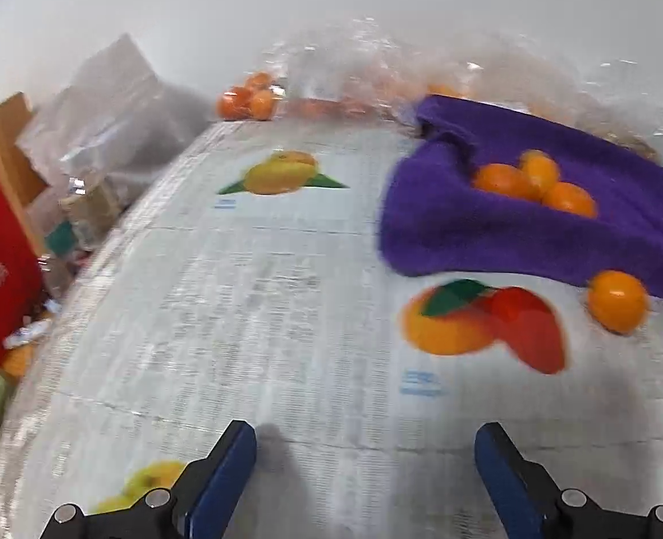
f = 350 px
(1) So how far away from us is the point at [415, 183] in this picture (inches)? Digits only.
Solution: 6.7
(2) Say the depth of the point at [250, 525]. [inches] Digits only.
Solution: 3.5
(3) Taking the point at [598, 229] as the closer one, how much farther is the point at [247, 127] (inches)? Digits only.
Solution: 7.3
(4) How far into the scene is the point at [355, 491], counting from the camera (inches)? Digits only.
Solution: 3.9
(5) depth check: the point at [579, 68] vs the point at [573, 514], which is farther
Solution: point at [579, 68]
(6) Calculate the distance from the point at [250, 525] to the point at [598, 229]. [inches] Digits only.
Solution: 8.4
